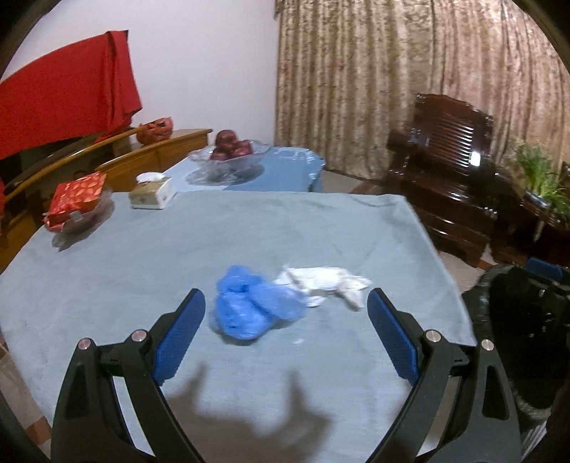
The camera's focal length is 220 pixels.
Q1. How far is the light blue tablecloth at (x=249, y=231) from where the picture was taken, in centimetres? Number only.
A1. 40.6

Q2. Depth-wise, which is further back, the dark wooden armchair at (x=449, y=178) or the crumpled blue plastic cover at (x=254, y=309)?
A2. dark wooden armchair

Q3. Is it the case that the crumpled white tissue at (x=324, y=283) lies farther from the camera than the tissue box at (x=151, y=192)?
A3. no

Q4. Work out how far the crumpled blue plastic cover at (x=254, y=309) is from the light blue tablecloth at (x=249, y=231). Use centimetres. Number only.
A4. 20.6

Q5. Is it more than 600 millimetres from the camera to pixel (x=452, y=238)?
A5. yes

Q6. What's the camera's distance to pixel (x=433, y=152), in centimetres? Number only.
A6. 133.6

